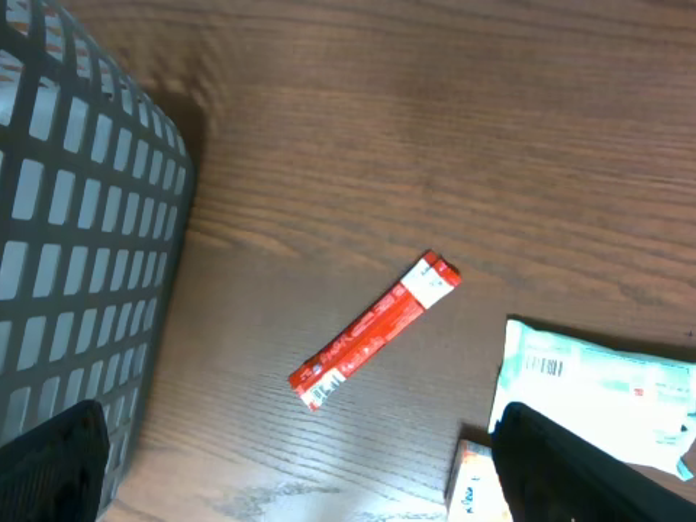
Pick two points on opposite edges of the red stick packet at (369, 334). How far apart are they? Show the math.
True size: about 15.8 cm
Edges: (301, 396), (447, 264)
Apparent size = sqrt((447 - 301)^2 + (396 - 264)^2) = 197 px
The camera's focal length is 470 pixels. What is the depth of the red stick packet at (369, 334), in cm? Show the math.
Distance from the camera = focal length * true size / apparent size = 470 * 15.8 / 197 = 37.7 cm
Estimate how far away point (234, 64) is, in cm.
41.5
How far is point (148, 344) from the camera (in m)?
0.380
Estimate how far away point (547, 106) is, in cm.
35.7
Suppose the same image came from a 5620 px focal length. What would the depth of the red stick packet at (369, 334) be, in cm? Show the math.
Distance from the camera = focal length * true size / apparent size = 5620 * 15.8 / 197 = 450.7 cm
